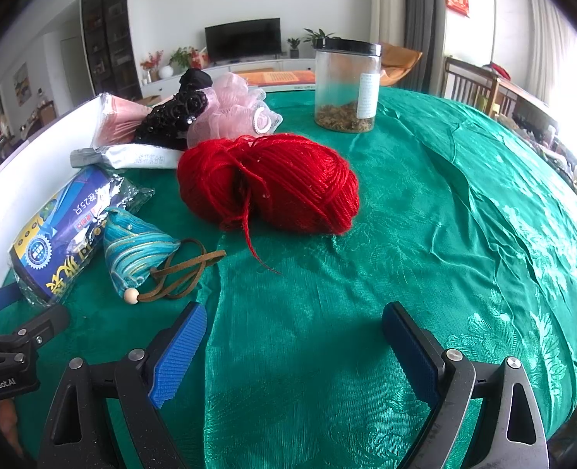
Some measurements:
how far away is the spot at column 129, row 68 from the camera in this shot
Close to 195.5 centimeters.

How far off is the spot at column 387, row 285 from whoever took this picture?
It's about 12.6 centimeters away.

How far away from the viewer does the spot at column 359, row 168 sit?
Estimated at 21.1 centimeters.

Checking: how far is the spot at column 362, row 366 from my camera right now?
The camera is 9.5 centimeters from the spot at column 362, row 366.

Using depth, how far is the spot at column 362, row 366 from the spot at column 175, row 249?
About 13.0 centimeters, straight-line.

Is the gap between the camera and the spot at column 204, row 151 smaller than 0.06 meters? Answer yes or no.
no

